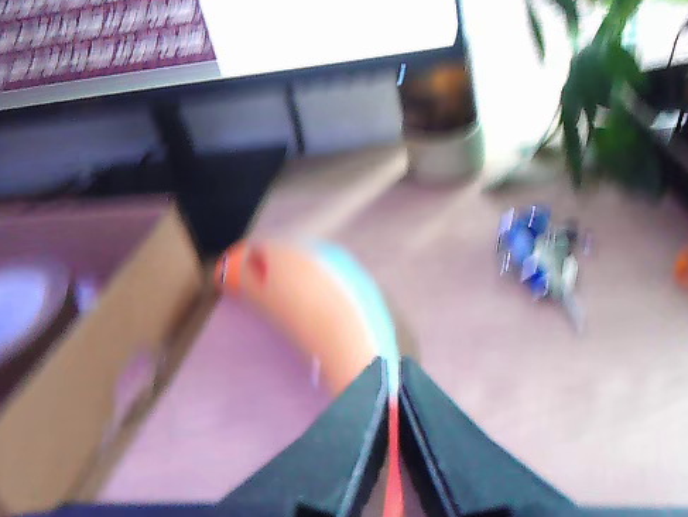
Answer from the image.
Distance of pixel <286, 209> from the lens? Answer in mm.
about 537 mm
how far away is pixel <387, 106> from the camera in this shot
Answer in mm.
about 590 mm
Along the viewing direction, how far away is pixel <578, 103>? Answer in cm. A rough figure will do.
about 43 cm
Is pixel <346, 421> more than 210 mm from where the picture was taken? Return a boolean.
false
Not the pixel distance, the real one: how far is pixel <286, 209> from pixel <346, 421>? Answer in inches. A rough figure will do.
about 17 in
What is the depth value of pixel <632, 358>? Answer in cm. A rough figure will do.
about 33 cm
